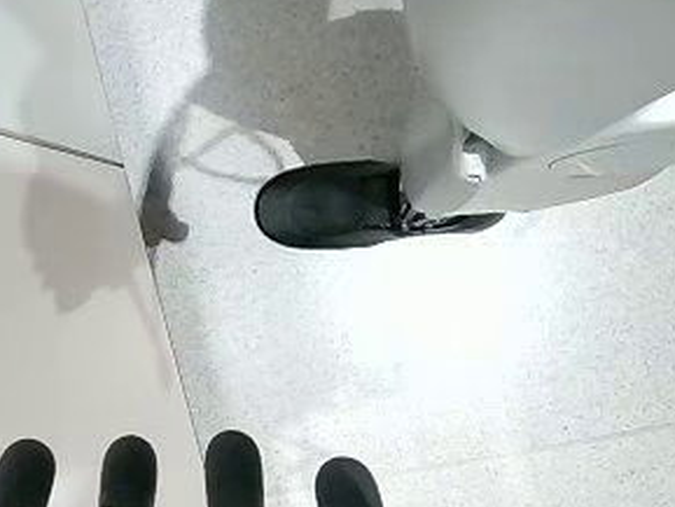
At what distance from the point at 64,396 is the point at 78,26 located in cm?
26.9

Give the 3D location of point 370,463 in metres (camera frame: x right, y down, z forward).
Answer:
(0.025, 0.169, 0.600)

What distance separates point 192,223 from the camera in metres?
0.571

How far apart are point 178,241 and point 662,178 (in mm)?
352

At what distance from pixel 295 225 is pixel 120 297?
192 millimetres

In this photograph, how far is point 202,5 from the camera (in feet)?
1.864

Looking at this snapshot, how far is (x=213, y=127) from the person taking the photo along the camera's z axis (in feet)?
1.876

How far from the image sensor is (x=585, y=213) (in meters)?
0.616

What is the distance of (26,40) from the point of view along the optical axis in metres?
0.347

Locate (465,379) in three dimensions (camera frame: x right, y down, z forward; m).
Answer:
(0.095, 0.100, 0.609)

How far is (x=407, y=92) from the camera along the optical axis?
595 millimetres

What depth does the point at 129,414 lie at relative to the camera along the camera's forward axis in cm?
37.8

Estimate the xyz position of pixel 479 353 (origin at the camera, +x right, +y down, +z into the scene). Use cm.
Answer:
(10.5, 8.0, 61.0)

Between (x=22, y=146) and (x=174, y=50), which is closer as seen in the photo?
(x=22, y=146)

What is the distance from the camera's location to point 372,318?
1.959 feet

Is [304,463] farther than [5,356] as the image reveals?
Yes

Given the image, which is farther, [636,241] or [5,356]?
[636,241]

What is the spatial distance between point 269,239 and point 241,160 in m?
0.065

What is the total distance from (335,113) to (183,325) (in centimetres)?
20.0

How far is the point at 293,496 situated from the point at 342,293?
6.65 inches

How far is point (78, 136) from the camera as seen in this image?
0.401 metres
